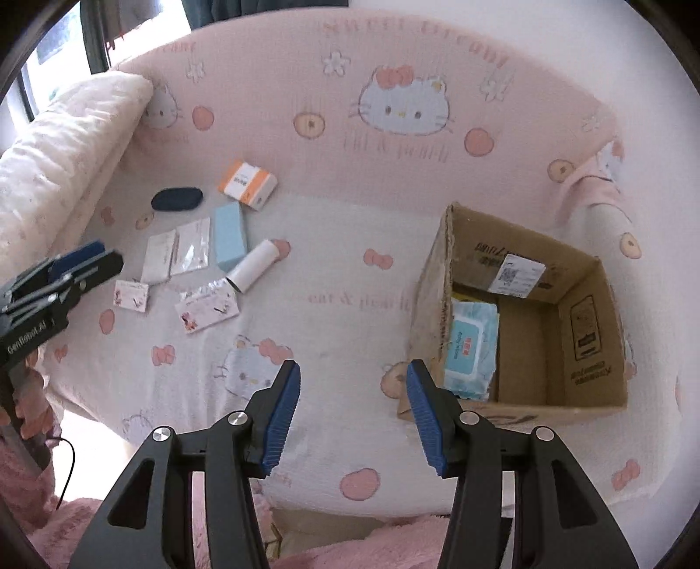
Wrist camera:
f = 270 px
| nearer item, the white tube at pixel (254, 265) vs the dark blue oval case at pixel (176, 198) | white tube |
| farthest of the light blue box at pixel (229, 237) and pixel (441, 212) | pixel (441, 212) |
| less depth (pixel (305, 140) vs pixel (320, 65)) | pixel (320, 65) |
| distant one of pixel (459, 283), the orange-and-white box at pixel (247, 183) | orange-and-white box at pixel (247, 183) |
